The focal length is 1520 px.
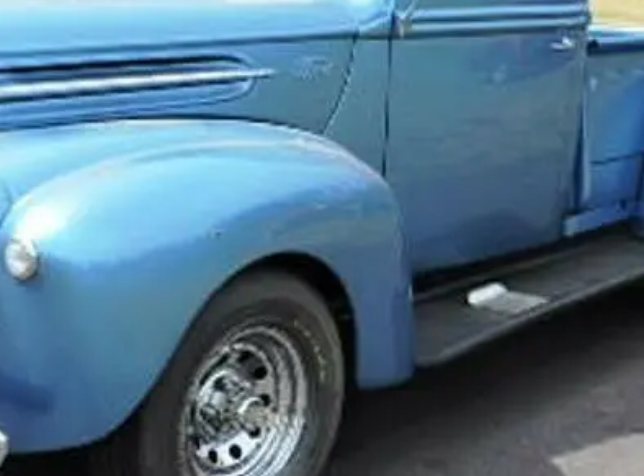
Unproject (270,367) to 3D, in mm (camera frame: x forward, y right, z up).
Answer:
(4370, -148, -371)

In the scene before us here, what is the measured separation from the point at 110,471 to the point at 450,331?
1544 mm

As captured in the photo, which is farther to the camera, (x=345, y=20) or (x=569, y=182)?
(x=569, y=182)

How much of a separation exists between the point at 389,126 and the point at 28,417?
1880mm

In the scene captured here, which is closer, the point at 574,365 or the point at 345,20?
the point at 345,20

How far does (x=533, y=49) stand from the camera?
5.74 metres

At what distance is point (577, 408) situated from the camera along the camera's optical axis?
5.58 meters

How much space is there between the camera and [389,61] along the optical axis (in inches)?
202

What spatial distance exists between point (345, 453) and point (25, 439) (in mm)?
1526

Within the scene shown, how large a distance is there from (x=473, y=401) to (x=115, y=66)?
6.57ft

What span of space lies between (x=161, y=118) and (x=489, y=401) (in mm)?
1845

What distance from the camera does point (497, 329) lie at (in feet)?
17.2

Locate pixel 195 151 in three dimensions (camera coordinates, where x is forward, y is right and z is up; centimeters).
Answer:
(415, -35, 24)

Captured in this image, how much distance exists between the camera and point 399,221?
462 cm

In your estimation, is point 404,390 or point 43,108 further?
point 404,390

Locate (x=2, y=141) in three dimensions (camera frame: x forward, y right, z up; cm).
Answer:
(409, -87, 26)

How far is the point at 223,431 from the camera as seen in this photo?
4.30 m

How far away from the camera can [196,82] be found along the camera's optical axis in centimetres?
460

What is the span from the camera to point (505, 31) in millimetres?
5574

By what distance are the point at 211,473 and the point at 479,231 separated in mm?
1844

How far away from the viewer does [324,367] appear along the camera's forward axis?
442 cm
